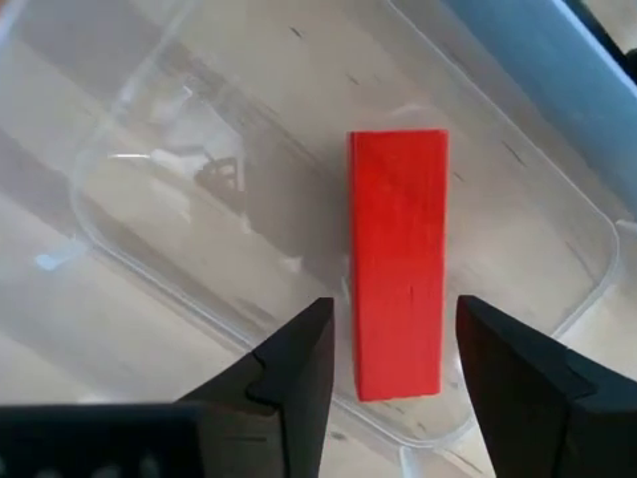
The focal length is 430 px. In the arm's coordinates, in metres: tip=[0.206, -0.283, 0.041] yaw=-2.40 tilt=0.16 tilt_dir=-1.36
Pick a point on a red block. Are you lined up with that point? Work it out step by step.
Red block: pixel (397, 158)
Spot straight below the gripper: (385, 282)
Offset right in the image ≈ 0.003 m
Offset up in the image ≈ 0.038 m
Image right, in the arm's axes = (cos(yaw), sin(yaw)) = (cos(-2.40), sin(-2.40)) = (-0.737, -0.675)
Image up, in the arm's axes = (-sin(yaw), cos(yaw)) = (0.675, -0.737)
Move = offset right * image right + offset up * image up = 0.003 * (-0.737, -0.675) + 0.038 * (0.675, -0.737) = (0.023, -0.030) m
Goal = tip + move = (0.206, -0.283) + (0.023, -0.030) = (0.229, -0.313) m
Distance to move = sqrt(0.023^2 + (-0.030)^2) = 0.038 m
Lined up (within 0.02 m)? 0.038 >= 0.02, so no
